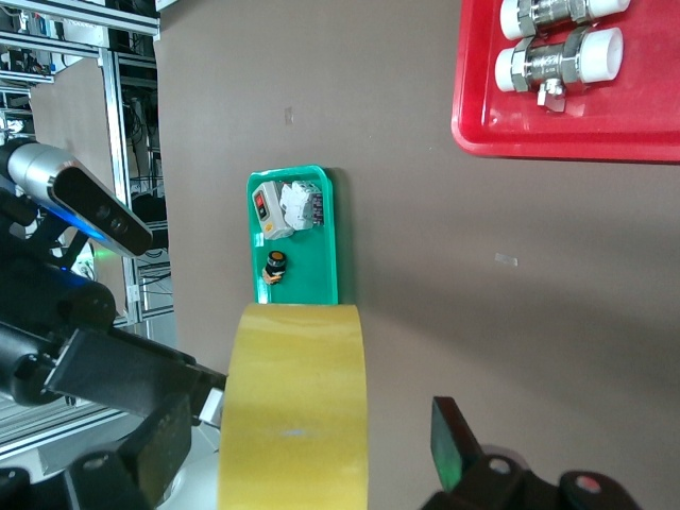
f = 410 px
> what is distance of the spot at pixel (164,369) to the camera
8.3 inches.
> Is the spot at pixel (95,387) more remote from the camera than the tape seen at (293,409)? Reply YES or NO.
YES.
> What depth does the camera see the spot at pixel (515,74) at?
15.4 inches.
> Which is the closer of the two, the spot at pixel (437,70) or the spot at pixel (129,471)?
The spot at pixel (129,471).
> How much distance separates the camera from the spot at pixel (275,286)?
33.6 inches.
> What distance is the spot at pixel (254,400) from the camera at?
5.6 inches.
